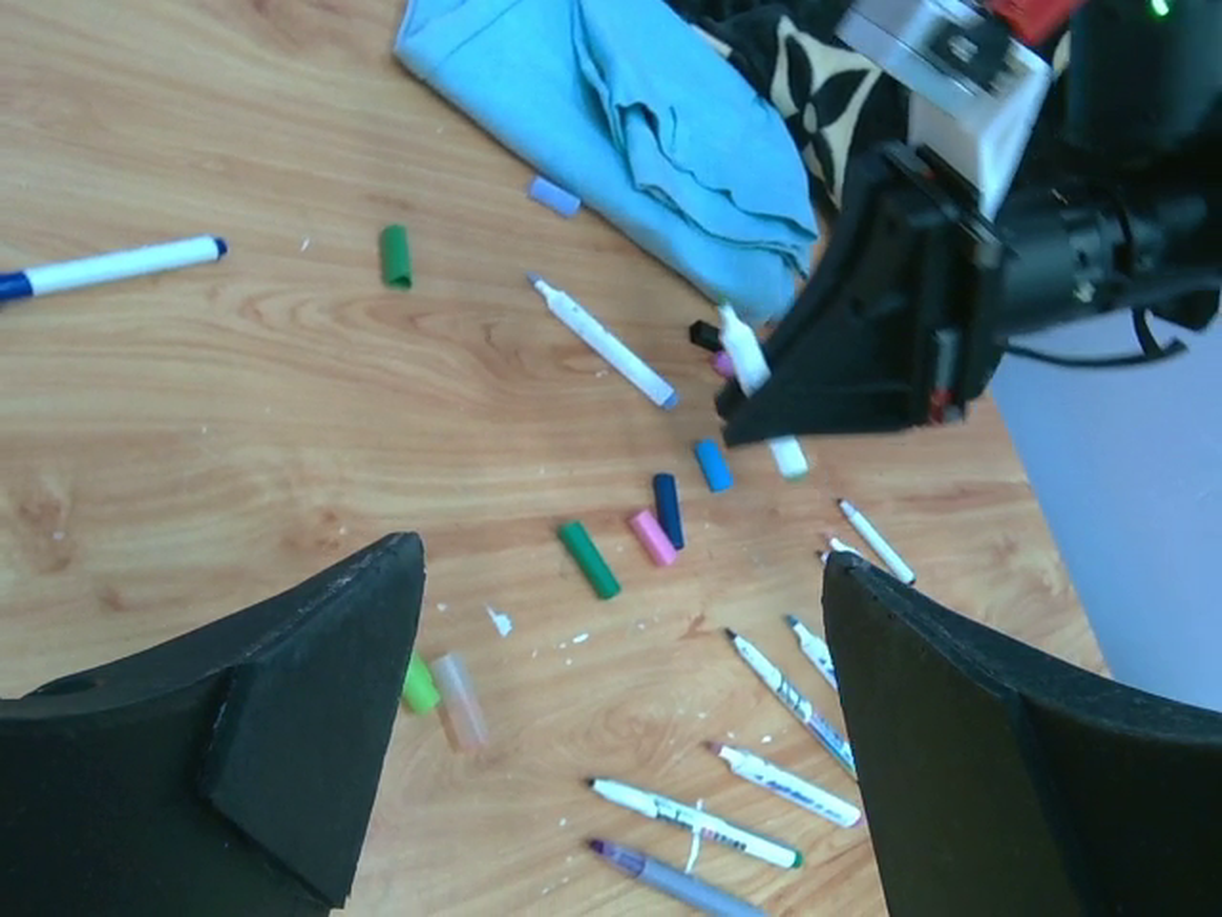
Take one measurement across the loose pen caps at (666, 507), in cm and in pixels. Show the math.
Actual size ≈ 4.1 cm
Edge pixels: (662, 472), (672, 546)
Size in pixels = sqrt((672 - 662)^2 + (546 - 472)^2) = 75 px
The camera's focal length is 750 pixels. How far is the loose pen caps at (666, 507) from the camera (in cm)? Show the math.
Depth = focal length * actual size / size in pixels = 750 * 4.1 / 75 = 41.0 cm
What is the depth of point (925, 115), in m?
0.265
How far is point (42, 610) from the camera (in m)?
0.230
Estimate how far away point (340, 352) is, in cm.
32.7
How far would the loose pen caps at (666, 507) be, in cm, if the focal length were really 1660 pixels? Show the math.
Depth = focal length * actual size / size in pixels = 1660 * 4.1 / 75 = 90.7 cm
